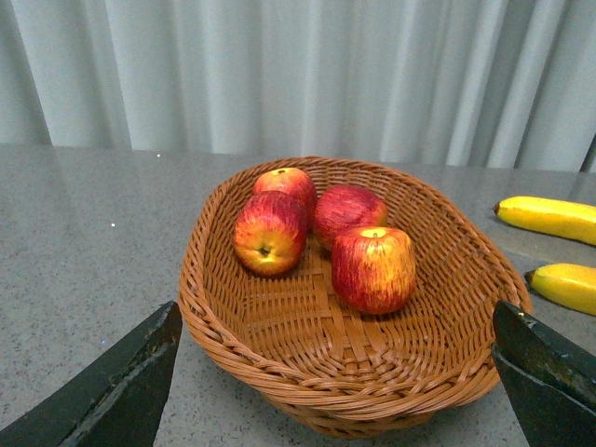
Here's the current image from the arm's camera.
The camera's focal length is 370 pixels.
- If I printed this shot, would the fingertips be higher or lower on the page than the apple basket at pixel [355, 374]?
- higher
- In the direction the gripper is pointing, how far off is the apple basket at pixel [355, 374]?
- 9.0 cm
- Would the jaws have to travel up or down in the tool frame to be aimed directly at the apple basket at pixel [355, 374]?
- down
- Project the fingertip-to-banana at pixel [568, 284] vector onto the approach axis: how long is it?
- 17.8 cm
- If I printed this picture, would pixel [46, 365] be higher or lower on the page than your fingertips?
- lower
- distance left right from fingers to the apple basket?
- right: 3.0 cm
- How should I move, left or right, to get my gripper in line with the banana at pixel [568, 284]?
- right
